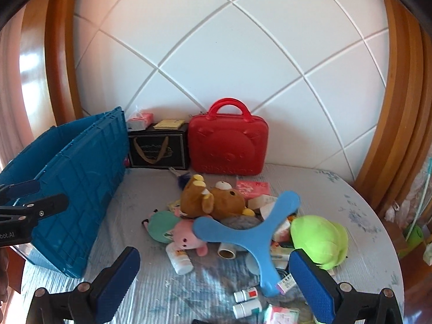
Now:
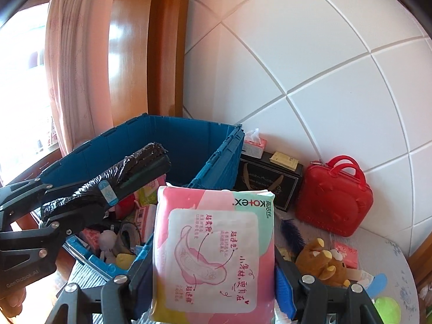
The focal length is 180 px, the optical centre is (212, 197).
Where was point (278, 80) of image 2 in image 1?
[148, 58]
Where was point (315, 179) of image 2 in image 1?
[193, 128]
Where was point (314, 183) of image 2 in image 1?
[194, 131]
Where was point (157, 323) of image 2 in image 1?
hidden
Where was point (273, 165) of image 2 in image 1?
[157, 131]
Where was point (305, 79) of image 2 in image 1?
[170, 49]
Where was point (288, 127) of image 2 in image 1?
[167, 95]
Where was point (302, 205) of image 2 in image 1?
[194, 157]
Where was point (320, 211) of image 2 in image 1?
[212, 156]
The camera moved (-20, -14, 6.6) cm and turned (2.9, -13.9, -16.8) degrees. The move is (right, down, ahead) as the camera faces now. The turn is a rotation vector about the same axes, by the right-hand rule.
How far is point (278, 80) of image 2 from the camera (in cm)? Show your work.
Match in image 1: (148, 58)
Lens distortion: too large to triangulate
Depth by eye ~ 53.6 cm
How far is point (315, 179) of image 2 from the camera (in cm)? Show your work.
Match in image 1: (193, 128)
Lens distortion: too large to triangulate
Depth by eye ~ 53.9 cm
